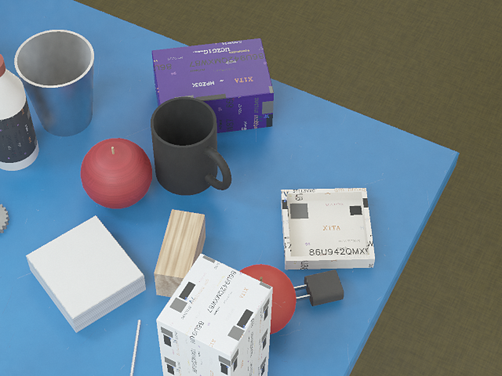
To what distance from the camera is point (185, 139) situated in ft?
3.95

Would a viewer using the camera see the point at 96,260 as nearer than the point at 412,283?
Yes

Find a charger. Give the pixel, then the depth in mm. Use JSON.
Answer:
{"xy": [321, 288], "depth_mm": 1086}

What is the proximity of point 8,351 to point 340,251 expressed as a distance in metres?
0.37

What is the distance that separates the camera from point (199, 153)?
1121 mm

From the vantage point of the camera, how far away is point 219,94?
1.18 meters

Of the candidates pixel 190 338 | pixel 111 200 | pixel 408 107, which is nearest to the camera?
pixel 190 338

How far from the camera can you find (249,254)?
1.13 meters

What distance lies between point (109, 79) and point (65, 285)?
319 millimetres

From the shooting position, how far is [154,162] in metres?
1.21

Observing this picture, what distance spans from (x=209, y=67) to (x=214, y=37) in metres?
0.97

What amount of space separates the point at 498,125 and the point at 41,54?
1.11 meters

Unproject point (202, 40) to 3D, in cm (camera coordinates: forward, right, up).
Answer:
(215.6, -10.2, 31.1)

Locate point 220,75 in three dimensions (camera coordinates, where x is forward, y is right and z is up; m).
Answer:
(1.202, -0.035, 0.132)

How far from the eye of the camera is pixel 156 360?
105.4 cm

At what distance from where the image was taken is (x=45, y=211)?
1.16 m

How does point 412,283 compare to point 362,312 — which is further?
point 412,283

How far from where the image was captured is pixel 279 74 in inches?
82.75

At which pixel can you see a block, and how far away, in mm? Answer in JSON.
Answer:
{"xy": [179, 250], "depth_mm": 1081}
